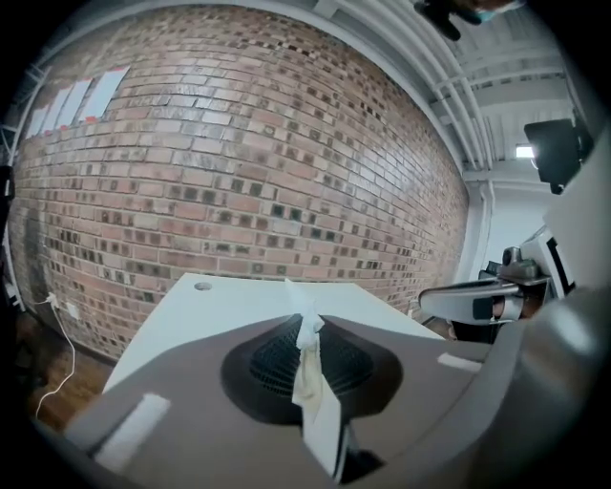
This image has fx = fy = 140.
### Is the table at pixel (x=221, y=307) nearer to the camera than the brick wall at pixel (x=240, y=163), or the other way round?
table

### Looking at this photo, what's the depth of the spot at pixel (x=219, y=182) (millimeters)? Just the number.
445

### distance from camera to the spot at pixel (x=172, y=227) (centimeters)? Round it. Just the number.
41

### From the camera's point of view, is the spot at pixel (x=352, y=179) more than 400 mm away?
Yes

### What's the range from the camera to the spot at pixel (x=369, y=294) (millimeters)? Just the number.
634

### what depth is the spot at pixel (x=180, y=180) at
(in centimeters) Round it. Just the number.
39

